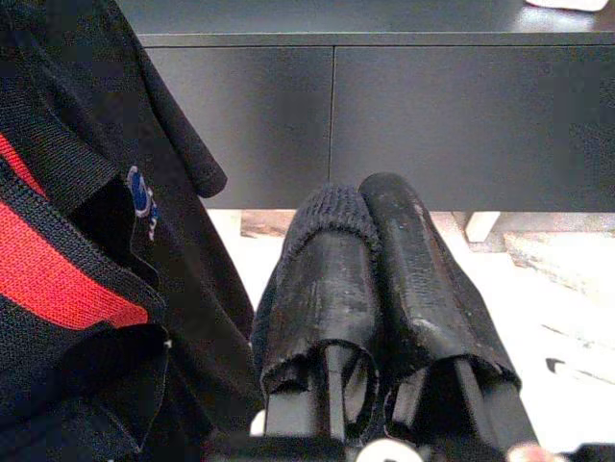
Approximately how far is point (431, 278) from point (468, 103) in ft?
1.874

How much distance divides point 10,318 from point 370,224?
0.276 feet

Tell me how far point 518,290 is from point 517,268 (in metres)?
0.060

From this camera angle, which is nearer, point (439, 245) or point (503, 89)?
point (439, 245)

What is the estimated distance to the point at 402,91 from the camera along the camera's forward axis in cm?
54.8

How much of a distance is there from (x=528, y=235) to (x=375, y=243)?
1.034 meters

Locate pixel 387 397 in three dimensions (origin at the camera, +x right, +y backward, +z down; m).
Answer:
(0.012, -0.060, 0.027)

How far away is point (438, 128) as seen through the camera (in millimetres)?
592

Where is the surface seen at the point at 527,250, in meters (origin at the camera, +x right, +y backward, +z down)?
(0.519, -0.926, 0.063)

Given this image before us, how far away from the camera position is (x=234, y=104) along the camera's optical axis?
22.37 inches

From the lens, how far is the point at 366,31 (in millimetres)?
493

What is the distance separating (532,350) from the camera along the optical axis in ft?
2.547

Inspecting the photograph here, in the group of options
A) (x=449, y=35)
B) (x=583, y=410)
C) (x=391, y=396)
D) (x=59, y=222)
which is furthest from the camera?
(x=583, y=410)

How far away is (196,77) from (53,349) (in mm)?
504

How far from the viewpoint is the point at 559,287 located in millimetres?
864

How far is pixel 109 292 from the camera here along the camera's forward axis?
10.3 centimetres

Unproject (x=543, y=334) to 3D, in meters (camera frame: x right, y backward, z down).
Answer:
(0.480, -0.796, 0.225)

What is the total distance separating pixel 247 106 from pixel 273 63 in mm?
78

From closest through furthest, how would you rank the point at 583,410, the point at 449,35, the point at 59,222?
the point at 59,222 < the point at 449,35 < the point at 583,410

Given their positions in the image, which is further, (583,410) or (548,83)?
(583,410)

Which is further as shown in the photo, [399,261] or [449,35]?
[449,35]

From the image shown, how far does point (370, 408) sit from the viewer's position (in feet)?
0.201

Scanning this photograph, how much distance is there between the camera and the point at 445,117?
22.73 inches
